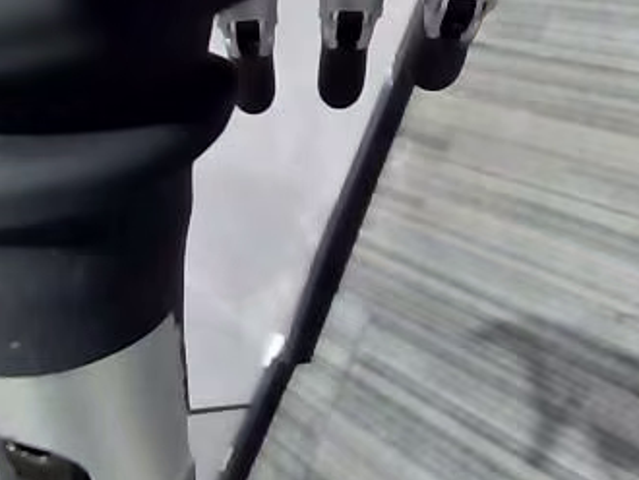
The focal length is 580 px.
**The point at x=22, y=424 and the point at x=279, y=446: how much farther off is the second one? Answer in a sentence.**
Seen from the camera, the point at x=279, y=446 lies further off than the point at x=22, y=424 by about 28.1 inches.

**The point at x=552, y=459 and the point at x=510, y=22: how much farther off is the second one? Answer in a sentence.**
Seen from the camera, the point at x=510, y=22 lies further off than the point at x=552, y=459 by about 3.8 inches.

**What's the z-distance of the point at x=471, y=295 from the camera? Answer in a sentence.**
The distance from the camera to the point at x=471, y=295 is 26.9 inches.

